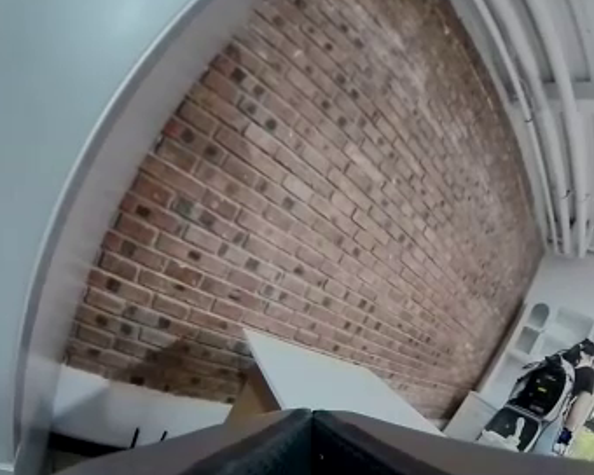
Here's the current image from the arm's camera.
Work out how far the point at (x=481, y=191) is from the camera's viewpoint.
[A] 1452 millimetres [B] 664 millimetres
[A]
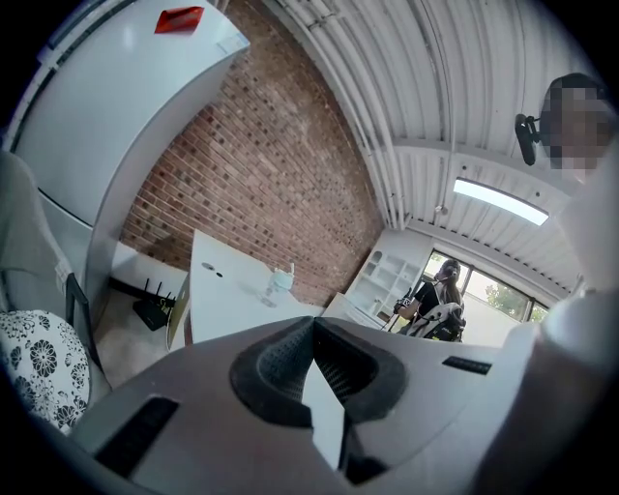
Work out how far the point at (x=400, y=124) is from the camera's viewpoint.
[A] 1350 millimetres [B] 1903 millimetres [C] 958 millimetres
[A]
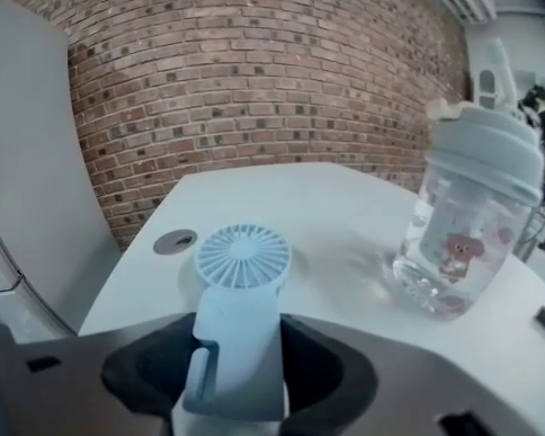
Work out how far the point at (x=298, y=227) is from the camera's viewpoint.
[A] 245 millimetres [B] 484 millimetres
[A]
